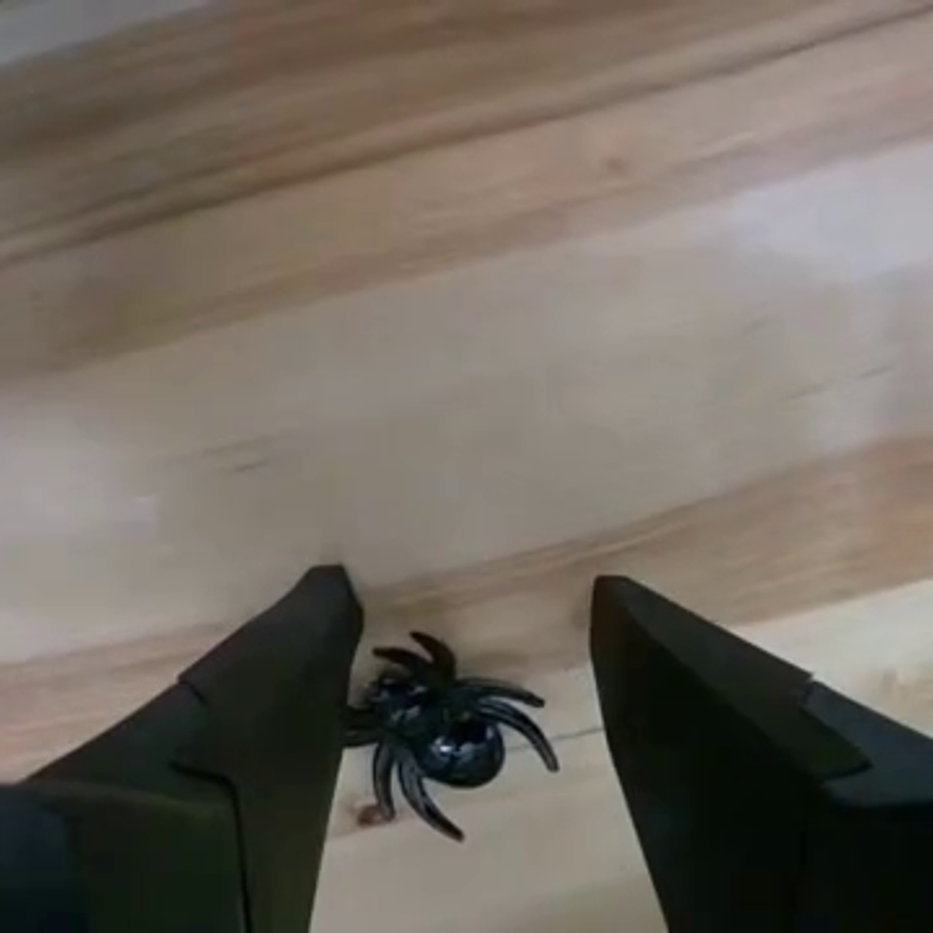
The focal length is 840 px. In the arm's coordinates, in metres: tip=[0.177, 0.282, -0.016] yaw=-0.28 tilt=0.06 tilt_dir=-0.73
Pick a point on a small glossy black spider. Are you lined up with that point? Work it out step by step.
Small glossy black spider: pixel (436, 726)
Spot straight below the gripper: (482, 619)
Error right in the image ≈ -0.006 m
Error up in the image ≈ -0.011 m
Image right, in the arm's axes = (cos(yaw), sin(yaw)) = (cos(-0.28), sin(-0.28)) = (0.961, -0.276)
Image up, in the arm's axes = (-sin(yaw), cos(yaw)) = (0.276, 0.961)
Move = error right × image right + error up × image up = -0.006 × (0.961, -0.276) + (-0.011) × (0.276, 0.961) = (-0.009, -0.009) m
Target = tip + move = (0.177, 0.282) + (-0.009, -0.009) = (0.168, 0.273) m
Distance to move = √((-0.009)² + (-0.009)²) = 0.013 m
Lined up (within 0.02 m)? 0.013 < 0.02, so yes
